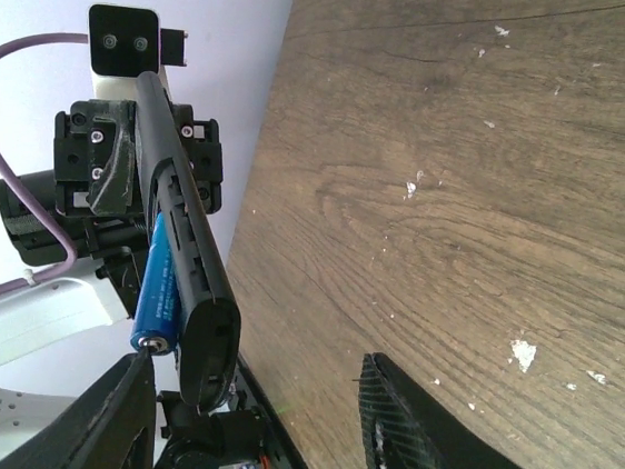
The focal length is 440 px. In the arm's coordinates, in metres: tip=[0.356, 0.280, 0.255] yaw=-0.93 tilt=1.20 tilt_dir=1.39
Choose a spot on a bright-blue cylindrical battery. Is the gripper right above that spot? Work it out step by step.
Bright-blue cylindrical battery: at (155, 330)
Where the gripper would land: (275, 378)
Gap right in the image ≈ -0.009 m
Gap up in the image ≈ 0.010 m
Image right, in the arm's axes = (cos(yaw), sin(yaw)) = (cos(-0.93), sin(-0.93)) = (0.598, -0.802)
Image up, in the arm's axes = (-sin(yaw), cos(yaw)) = (0.802, 0.598)
Move = gap right × image right + gap up × image up = -0.009 × (0.598, -0.802) + 0.010 × (0.802, 0.598) = (0.003, 0.013) m
Goal = tip + move = (0.356, 0.280) + (0.003, 0.013) = (0.359, 0.293) m
Distance to move = √(0.003² + 0.013²) = 0.013 m
Lined up (within 0.02 m)? 0.013 < 0.02, so yes
